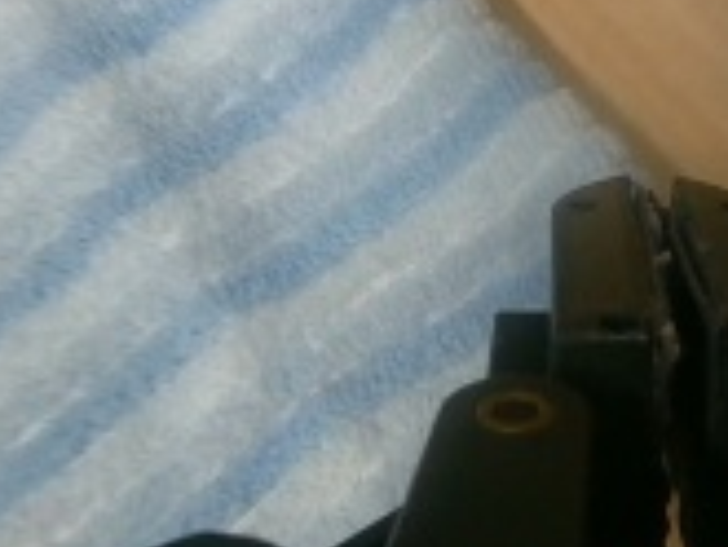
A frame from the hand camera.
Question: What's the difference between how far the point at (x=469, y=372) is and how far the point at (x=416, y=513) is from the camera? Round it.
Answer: approx. 6cm

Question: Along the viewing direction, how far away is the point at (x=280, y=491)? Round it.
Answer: approx. 13cm

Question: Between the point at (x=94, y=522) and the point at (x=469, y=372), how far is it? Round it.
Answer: approx. 5cm

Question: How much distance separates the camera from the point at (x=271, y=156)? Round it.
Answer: approx. 14cm

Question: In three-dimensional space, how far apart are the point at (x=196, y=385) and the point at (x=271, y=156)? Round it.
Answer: approx. 3cm

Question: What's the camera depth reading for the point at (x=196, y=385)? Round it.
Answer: approx. 14cm

